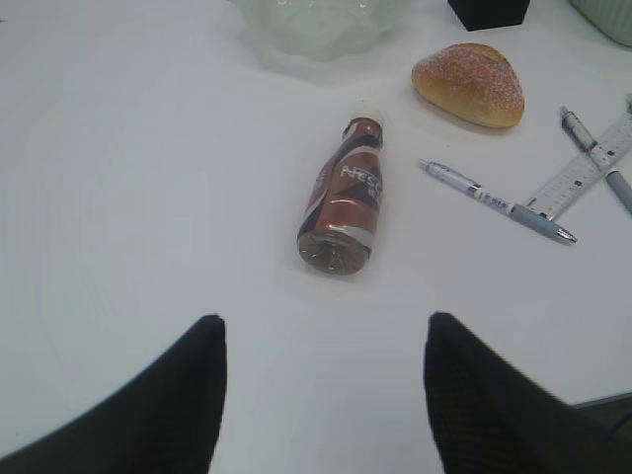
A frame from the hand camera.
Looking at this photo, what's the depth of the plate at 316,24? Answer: 56.5 cm
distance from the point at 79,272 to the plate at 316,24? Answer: 37.1 cm
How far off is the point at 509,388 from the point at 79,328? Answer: 36.0 cm
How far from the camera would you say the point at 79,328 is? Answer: 37.0 cm
